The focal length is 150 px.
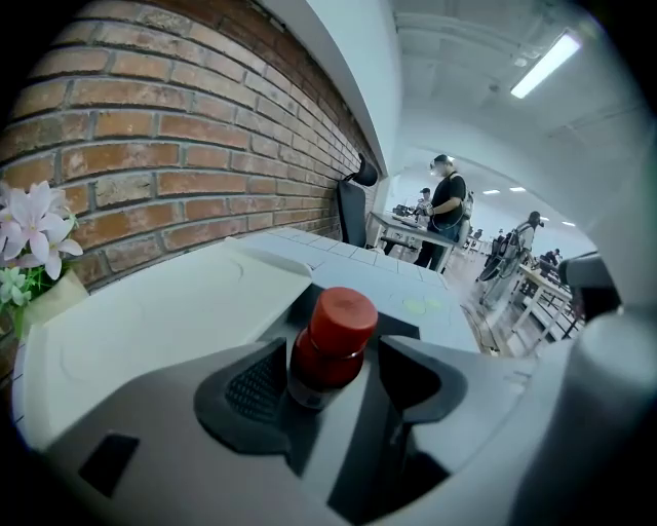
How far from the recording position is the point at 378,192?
8.371 ft

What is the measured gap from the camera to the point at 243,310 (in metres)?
0.10

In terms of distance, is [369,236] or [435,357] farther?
[369,236]

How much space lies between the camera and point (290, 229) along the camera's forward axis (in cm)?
58.9

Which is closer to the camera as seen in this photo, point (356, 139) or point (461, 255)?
point (356, 139)

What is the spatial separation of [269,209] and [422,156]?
137.02 inches

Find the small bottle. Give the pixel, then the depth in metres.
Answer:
(334, 332), 0.075 metres

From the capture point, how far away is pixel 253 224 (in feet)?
1.52

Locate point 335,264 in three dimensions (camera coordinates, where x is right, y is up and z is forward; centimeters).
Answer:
(1.2, -0.5, 37.2)

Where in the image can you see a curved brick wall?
[185,154]

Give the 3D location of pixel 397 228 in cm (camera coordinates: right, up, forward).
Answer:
(65.9, 33.0, 142.7)

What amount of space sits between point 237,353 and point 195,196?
37.8 centimetres

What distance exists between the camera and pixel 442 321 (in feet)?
0.77

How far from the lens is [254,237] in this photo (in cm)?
44.0

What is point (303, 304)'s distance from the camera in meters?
0.17

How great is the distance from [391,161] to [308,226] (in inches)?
89.33

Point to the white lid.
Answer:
(174, 307)

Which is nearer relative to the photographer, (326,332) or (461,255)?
(326,332)

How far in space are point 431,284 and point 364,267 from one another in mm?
188

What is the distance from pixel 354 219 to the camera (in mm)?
1027
